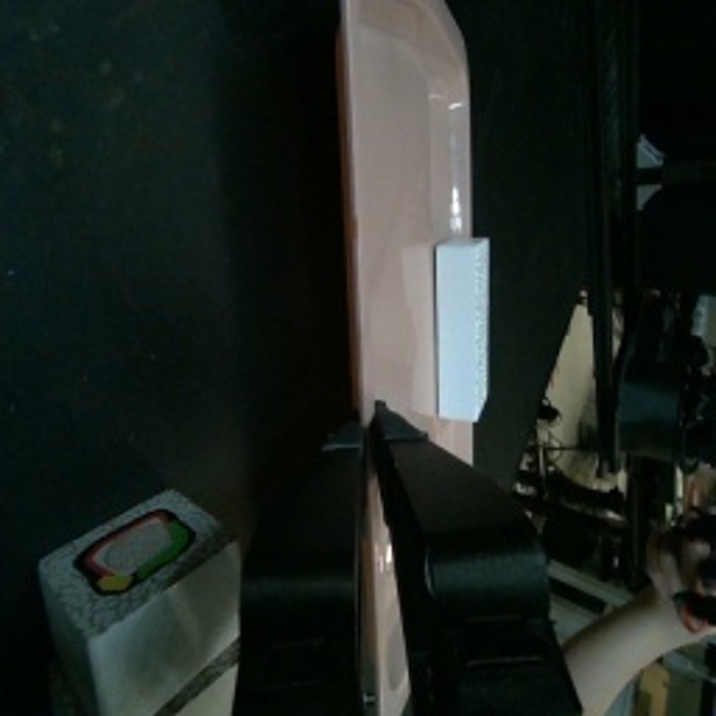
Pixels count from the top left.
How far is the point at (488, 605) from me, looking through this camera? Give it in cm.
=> 7.1
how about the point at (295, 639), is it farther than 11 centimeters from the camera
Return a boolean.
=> False
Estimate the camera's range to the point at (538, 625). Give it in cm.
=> 7.2
